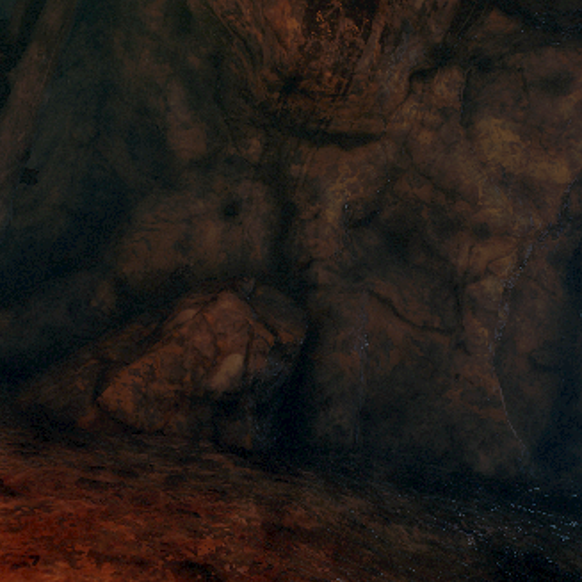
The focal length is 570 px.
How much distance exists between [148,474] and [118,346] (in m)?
1.57

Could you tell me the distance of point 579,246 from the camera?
8.00 metres

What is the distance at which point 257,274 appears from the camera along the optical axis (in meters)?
6.57

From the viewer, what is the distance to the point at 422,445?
6.14 metres

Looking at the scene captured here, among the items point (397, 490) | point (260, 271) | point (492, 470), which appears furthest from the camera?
point (260, 271)

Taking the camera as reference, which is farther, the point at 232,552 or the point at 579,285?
the point at 579,285

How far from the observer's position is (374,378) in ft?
21.4

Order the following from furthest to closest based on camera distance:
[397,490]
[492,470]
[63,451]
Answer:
[492,470]
[397,490]
[63,451]

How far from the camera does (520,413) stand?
785cm

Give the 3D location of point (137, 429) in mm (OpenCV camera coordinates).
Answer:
(-1140, 1011, 4608)

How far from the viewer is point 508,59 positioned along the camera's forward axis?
632cm

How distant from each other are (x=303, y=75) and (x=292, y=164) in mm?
1301

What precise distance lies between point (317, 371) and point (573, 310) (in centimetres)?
461

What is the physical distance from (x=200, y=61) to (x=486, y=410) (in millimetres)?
5230

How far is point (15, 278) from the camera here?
266 inches

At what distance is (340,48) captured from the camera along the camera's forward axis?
529cm

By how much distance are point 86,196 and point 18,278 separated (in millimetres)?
1296

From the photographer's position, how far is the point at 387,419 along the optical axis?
21.1 feet

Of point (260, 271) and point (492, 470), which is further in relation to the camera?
point (260, 271)

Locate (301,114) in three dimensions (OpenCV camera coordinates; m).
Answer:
(0.12, -1.92, 5.95)

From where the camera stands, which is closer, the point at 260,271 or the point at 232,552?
the point at 232,552

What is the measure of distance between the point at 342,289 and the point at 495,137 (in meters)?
2.75

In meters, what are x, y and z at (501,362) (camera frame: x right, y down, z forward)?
(2.93, 0.94, 7.94)
